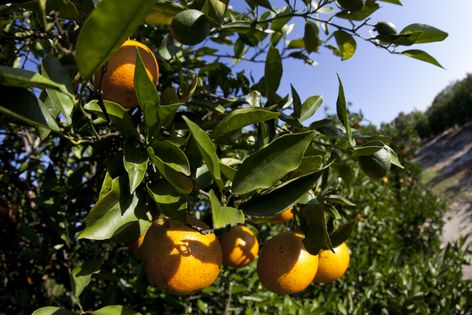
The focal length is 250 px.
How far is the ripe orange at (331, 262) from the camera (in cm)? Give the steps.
Edges: (344, 242), (314, 281)
Physical size ≈ 6.9 cm
Size in the image = √((344 - 314)² + (281 - 242)²) = 49 px
Depth = focal length · physical size / size in the image = 250 · 6.9 / 49 = 35.2 cm
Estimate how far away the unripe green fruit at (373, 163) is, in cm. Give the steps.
Edges: (360, 168), (391, 157)
Physical size ≈ 3.4 cm
Size in the image = √((391 - 360)² + (168 - 157)²) = 33 px
Depth = focal length · physical size / size in the image = 250 · 3.4 / 33 = 25.8 cm
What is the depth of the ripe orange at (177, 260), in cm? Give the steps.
Edges: (142, 254), (222, 255)
Physical size ≈ 7.3 cm
Size in the image = √((222 - 142)² + (255 - 254)²) = 80 px
Depth = focal length · physical size / size in the image = 250 · 7.3 / 80 = 22.8 cm
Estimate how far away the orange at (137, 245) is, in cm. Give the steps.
Edges: (144, 232), (141, 258)
Physical size ≈ 3.3 cm
Size in the image = √((144 - 141)² + (258 - 232)²) = 26 px
Depth = focal length · physical size / size in the image = 250 · 3.3 / 26 = 31.7 cm
